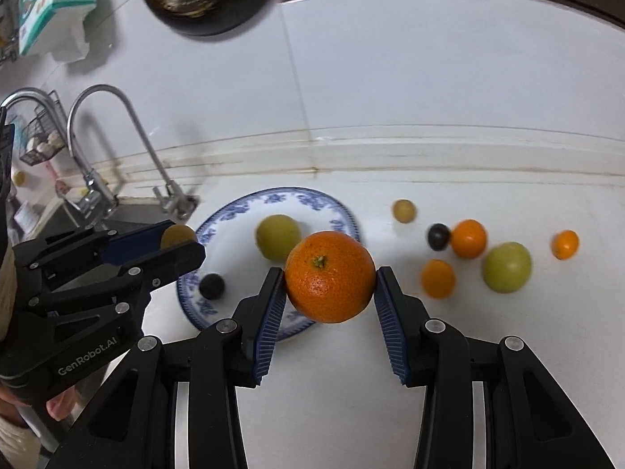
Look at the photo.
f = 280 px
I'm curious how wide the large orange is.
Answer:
About 0.037 m across.
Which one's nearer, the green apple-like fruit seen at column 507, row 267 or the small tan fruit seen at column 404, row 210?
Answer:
The green apple-like fruit is closest.
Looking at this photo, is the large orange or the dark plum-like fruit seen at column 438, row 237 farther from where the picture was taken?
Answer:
It's the dark plum-like fruit.
